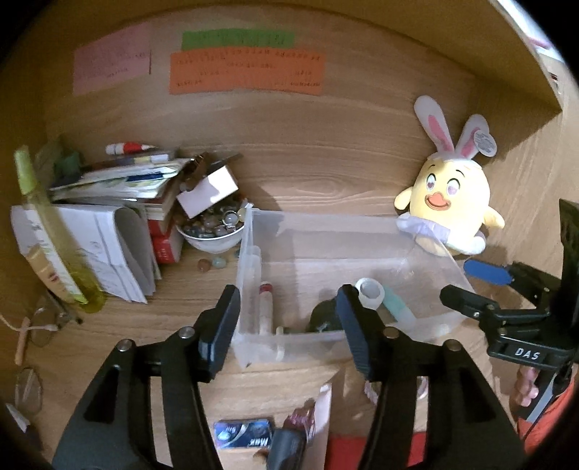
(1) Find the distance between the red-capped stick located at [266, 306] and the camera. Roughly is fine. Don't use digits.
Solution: twenty-three centimetres
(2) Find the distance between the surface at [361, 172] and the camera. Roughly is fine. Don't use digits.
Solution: thirty-six centimetres
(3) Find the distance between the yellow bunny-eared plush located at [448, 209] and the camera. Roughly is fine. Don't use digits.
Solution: twenty-seven centimetres
